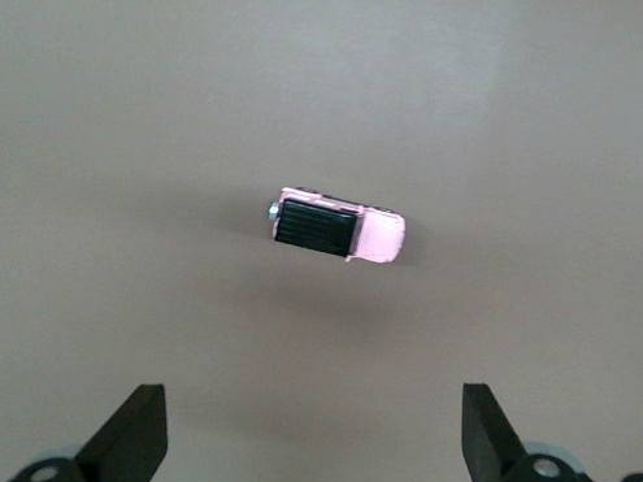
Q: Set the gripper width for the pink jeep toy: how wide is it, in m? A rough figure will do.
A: 0.05 m
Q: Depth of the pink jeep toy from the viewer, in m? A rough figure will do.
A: 0.47 m
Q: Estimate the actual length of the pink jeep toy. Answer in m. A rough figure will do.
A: 0.13 m
